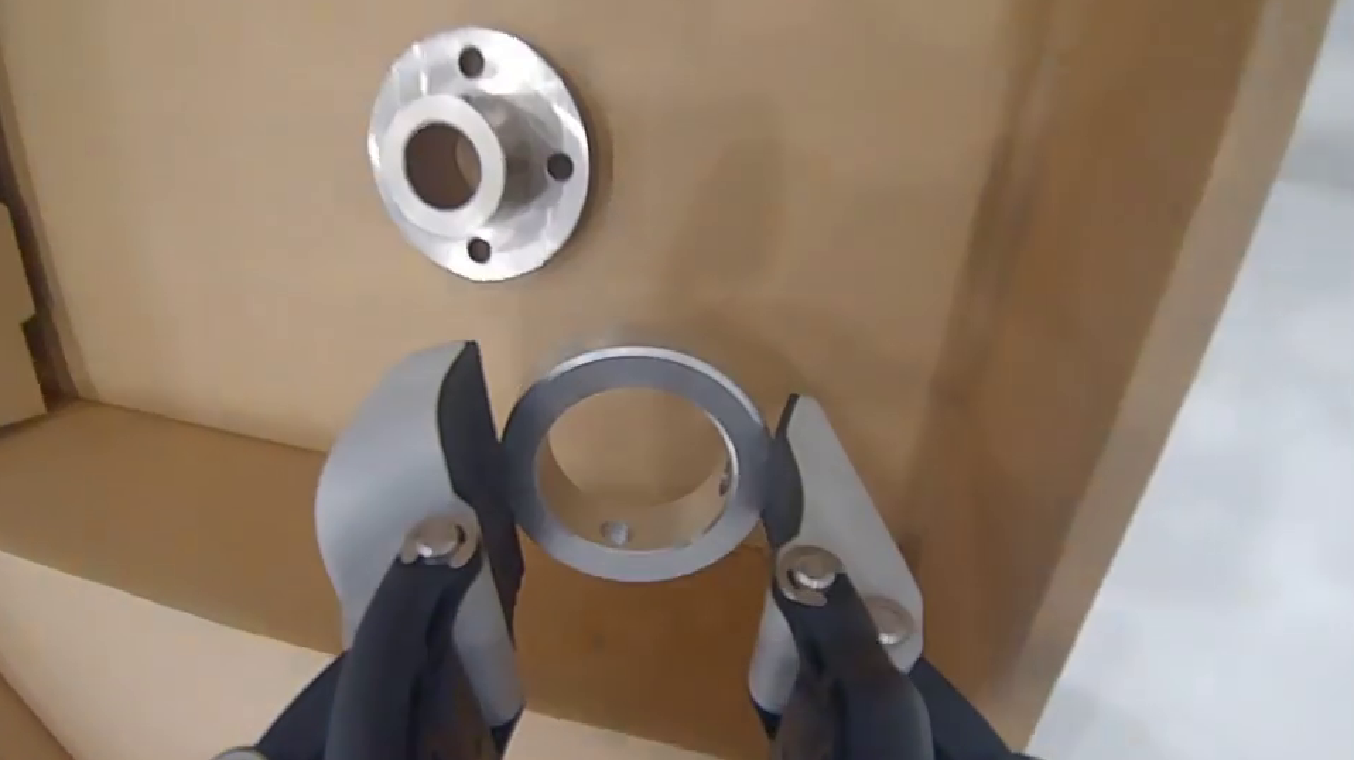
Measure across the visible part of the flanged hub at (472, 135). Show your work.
Real size ≈ 5.7 cm
Edge pixels: (435, 35), (525, 275)
Apparent size = √((525 - 435)² + (275 - 35)²) = 256 px
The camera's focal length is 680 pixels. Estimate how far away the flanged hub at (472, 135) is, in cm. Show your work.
Distance from the camera = focal length × real size / apparent size = 680 × 5.7 / 256 = 15.1 cm
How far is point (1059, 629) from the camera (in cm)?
10.0
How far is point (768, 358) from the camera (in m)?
0.170
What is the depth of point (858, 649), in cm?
8.1
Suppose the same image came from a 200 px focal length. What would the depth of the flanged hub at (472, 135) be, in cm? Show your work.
Distance from the camera = focal length × real size / apparent size = 200 × 5.7 / 256 = 4.5 cm
